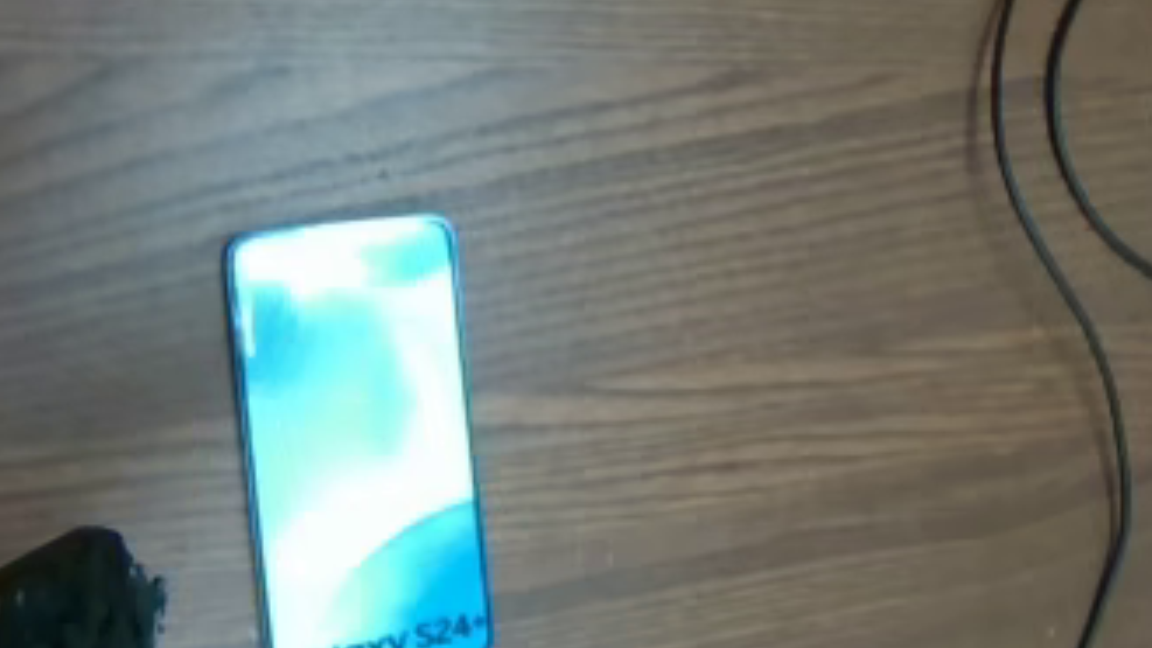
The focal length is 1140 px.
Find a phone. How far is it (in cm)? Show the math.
Pixel: (341, 288)
Edge pixels: (249, 471), (472, 449)
Span in pixels = √((472 − 249)² + (471 − 449)²) = 224 px
Real span ≈ 7.3 cm
Depth = focal length × real span / span in pixels = 1140 × 7.3 / 224 = 37.2 cm
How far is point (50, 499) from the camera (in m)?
0.350
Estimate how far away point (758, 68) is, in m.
0.472
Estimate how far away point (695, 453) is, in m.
0.451
